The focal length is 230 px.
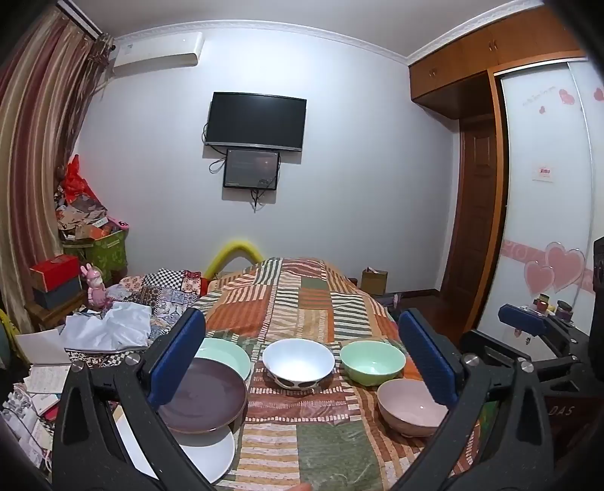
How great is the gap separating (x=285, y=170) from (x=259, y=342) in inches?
56.08

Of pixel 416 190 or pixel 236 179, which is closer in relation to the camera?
pixel 236 179

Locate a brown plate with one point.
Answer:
[204, 396]

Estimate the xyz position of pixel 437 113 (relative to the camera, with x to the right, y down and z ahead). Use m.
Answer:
(1.455, -1.409, 1.907)

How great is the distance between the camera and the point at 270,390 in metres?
0.37

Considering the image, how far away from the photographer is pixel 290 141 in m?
1.61

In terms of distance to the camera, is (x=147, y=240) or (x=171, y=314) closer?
(x=171, y=314)

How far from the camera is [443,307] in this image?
2.06m

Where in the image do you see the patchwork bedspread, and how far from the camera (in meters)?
[302,295], 0.816 meters

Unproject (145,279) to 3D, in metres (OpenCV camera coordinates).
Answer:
(-0.843, 0.193, 1.030)

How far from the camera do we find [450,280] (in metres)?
2.12

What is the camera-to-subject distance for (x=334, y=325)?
0.68 metres

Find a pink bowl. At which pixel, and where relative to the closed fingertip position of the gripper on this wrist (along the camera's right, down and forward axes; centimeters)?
(408, 406), offset (19.5, 26.6, 18.7)

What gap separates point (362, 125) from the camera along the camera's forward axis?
1.77 m

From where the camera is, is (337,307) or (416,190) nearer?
(337,307)

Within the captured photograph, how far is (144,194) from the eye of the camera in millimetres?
1507

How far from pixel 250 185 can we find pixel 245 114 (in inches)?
21.67

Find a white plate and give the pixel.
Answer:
[211, 453]

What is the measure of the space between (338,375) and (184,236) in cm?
162.3

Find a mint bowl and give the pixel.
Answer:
(372, 361)

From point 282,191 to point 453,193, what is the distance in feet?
6.04

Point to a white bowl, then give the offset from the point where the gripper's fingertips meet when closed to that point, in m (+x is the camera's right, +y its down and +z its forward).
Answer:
[298, 361], offset (-0.010, 0.225, 0.337)

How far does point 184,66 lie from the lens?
132.5 centimetres
